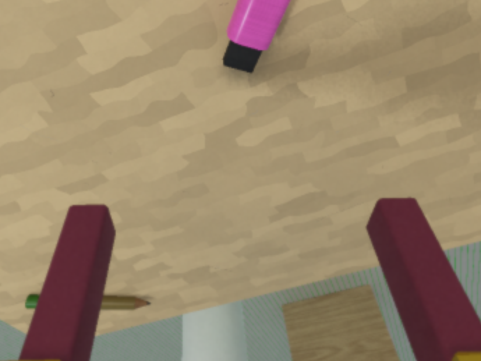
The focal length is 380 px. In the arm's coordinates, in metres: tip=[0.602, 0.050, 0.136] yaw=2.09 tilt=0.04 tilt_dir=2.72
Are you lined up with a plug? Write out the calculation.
Plug: at (257, 16)
Where the gripper would land: (220, 65)
Gap right in the image ≈ 0.017 m
Gap up in the image ≈ 0.038 m
Image right, in the arm's axes = (cos(yaw), sin(yaw)) = (cos(2.09), sin(2.09)) = (-0.496, 0.868)
Image up, in the arm's axes = (-sin(yaw), cos(yaw)) = (-0.868, -0.496)
Move = gap right × image right + gap up × image up = 0.017 × (-0.496, 0.868) + 0.038 × (-0.868, -0.496) = (-0.041, -0.004) m
Goal = tip + move = (0.602, 0.050) + (-0.041, -0.004) = (0.561, 0.046) m
Length of the move = √((-0.041)² + (-0.004)²) = 0.041 m
Lined up (within 0.02 m)? 0.041 ≥ 0.02, so no
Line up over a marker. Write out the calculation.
Marker: at (108, 303)
Where the gripper would land: (220, 65)
Gap right in the image ≈ -0.113 m
Gap up in the image ≈ -0.257 m
Image right, in the arm's axes = (cos(yaw), sin(yaw)) = (cos(2.09), sin(2.09)) = (-0.496, 0.868)
Image up, in the arm's axes = (-sin(yaw), cos(yaw)) = (-0.868, -0.496)
Move = gap right × image right + gap up × image up = -0.113 × (-0.496, 0.868) + (-0.257) × (-0.868, -0.496) = (0.279, 0.029) m
Goal = tip + move = (0.602, 0.050) + (0.279, 0.029) = (0.881, 0.079) m
Length of the move = √(0.279² + 0.029²) = 0.281 m
Lined up before the move (within 0.02 m)? 0.281 ≥ 0.02, so no
